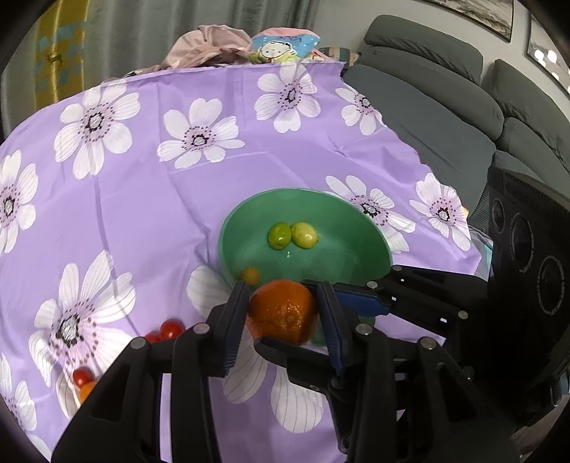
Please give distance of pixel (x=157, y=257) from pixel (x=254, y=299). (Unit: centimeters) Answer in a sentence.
A straight line from pixel (x=157, y=257) to pixel (x=254, y=299) would be 22.7 cm long.
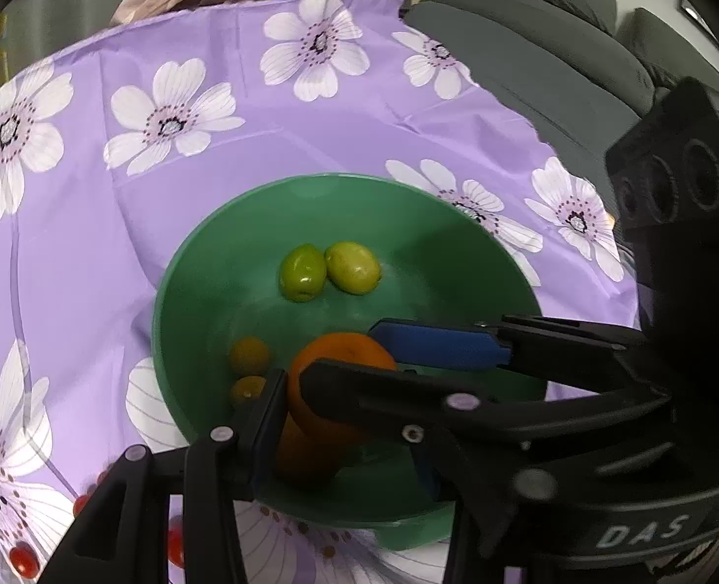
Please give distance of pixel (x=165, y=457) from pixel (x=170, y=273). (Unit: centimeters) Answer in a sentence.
A straight line from pixel (x=165, y=457) to pixel (x=170, y=273) would be 9.6 cm long.
